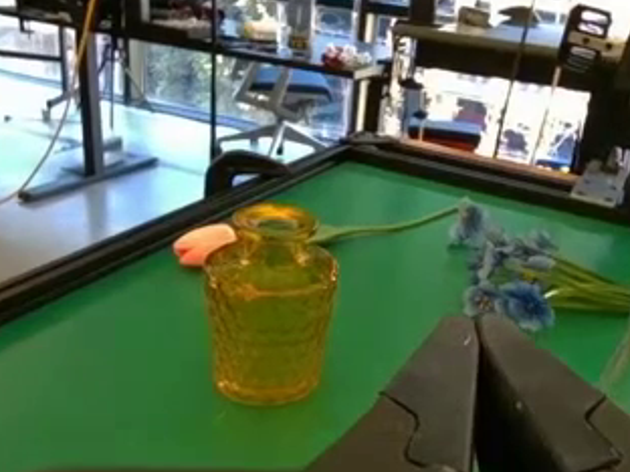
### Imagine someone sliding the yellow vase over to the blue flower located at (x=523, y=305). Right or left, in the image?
right

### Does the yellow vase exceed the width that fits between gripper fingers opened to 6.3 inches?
Nope.

